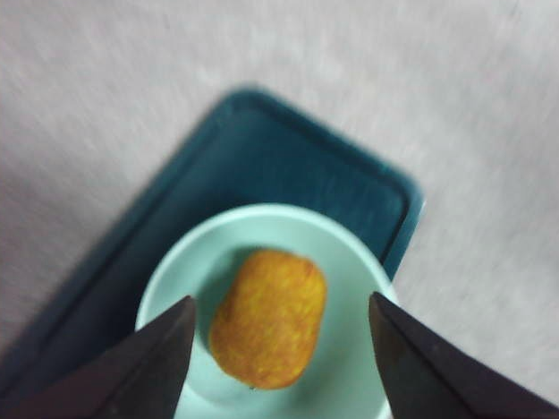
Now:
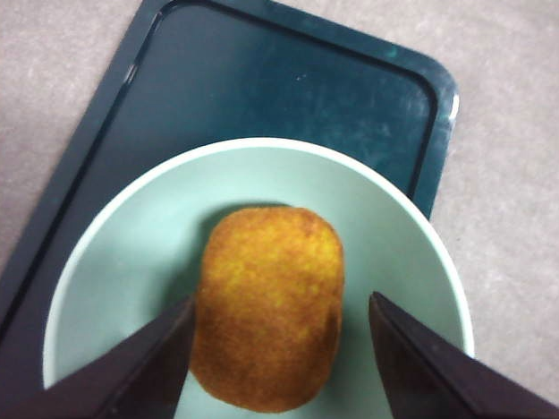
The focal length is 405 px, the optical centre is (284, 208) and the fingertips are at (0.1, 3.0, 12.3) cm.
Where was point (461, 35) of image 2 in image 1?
[434, 164]
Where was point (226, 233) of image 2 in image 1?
[257, 262]
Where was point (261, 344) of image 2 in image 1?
[268, 338]
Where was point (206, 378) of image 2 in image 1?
[225, 356]
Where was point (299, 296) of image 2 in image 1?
[297, 312]
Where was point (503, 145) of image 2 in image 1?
[450, 245]
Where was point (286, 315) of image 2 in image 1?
[287, 322]
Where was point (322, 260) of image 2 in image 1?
[314, 292]
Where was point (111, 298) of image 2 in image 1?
[173, 288]
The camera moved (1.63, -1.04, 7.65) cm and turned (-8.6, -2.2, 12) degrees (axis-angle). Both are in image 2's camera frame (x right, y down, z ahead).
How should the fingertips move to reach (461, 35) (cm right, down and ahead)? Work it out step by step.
In image 1: (434, 164)
Lens distortion: small
Without the rotation = (434, 164) rotated by (8.6, 2.2, -12) degrees = (438, 66)
Parallax in y = 66 - 35 = 31 px
Pixels from centre = 66 - 208 = -142 px
Depth = (focal length * move down - pixels from centre * move ahead) / parallax = (405 * (-1.04) - (-142) * 7.65) / 31 = (-421.2 - (-1086.3)) / 31 = 665.1 / 31 = 21.5 cm
Right of the camera = (x - centre x) * depth / focal length = (461 - 284) * 21.5 / 405 = 9.4 cm
Down from the camera = (y - centre y) * depth / focal length = (35 - 208) * 21.5 / 405 = -9.2 cm
From the fingertips = (right, down, depth) - fingertips = (9.4, -9.2, 21.5) - (0.1, 3.0, 12.3) = (9.3, -12.2, 9.2) cm
Between the fingers? no
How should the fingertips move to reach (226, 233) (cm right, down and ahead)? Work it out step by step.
In image 1: (257, 262)
Lens distortion: small
Without the rotation = (257, 262) rotated by (8.6, 2.2, -12) degrees = (278, 204)
Parallax in x = 278 - 226 = 52 px
Pixels from centre = 278 - 284 = -6 px
Depth = (focal length * move right - pixels from centre * move ahead) / parallax = (405 * 1.63 - (-6) * 7.65) / 52 = (660.15 - (-45.9)) / 52 = 706.05 / 52 = 13.6 cm
Right of the camera = (x - centre x) * depth / focal length = (226 - 284) * 13.6 / 405 = -1.9 cm
Down from the camera = (y - centre y) * depth / focal length = (233 - 208) * 13.6 / 405 = 0.8 cm
From the fingertips = (right, down, depth) - fingertips = (-1.9, 0.8, 13.6) - (0.1, 3.0, 12.3) = (-2.0, -2.2, 1.3) cm
Between the fingers? no
